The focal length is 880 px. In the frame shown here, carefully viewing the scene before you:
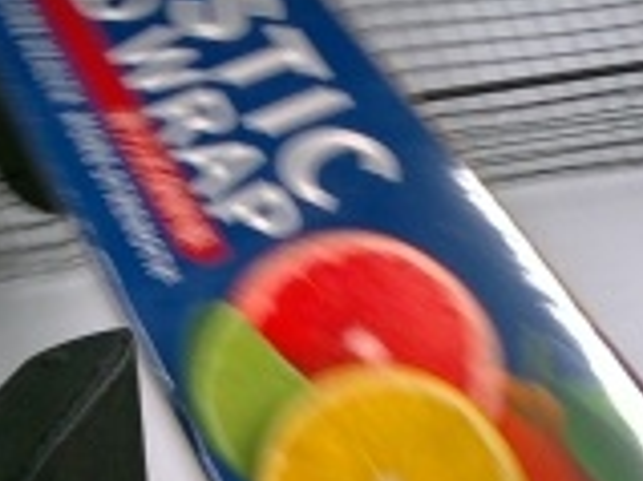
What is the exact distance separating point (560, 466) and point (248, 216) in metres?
0.06

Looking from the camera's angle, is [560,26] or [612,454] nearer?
[612,454]

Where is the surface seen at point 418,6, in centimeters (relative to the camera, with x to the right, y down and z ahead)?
(4.5, -10.7, 41.4)

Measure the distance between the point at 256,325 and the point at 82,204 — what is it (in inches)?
1.34

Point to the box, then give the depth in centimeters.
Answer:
(386, 442), 11.6 centimeters

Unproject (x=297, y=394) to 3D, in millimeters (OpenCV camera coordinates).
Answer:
(-3, 21, 119)

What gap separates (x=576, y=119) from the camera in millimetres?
386

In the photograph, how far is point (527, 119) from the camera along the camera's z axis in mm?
385

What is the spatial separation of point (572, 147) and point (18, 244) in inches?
9.02

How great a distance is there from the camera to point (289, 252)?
128mm

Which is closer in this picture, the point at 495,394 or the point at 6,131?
the point at 495,394

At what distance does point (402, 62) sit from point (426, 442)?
300 millimetres

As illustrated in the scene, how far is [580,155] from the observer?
378 millimetres

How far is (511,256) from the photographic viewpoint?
0.13 metres

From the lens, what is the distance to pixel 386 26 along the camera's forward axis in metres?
0.41

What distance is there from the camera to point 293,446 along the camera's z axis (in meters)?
0.12

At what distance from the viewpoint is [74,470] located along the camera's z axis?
0.08 m

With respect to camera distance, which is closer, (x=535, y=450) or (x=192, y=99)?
(x=535, y=450)
